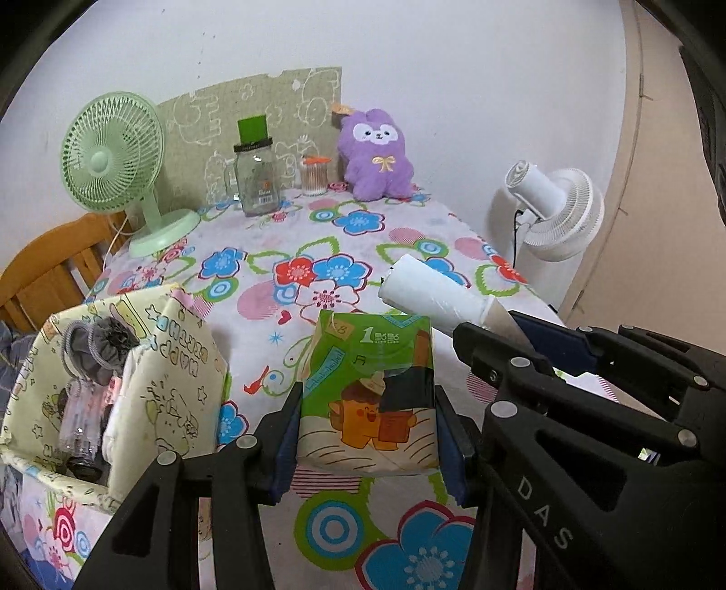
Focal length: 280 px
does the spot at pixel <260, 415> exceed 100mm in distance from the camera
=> yes
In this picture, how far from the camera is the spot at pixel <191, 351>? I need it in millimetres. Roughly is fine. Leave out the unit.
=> 163
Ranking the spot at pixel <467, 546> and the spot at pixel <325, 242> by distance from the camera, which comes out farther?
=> spot at pixel <325, 242>
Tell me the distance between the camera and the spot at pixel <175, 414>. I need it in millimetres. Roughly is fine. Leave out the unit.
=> 128
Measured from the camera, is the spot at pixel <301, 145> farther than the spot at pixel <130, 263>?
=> yes
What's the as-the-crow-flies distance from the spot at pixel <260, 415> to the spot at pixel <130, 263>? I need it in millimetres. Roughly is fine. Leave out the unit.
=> 438
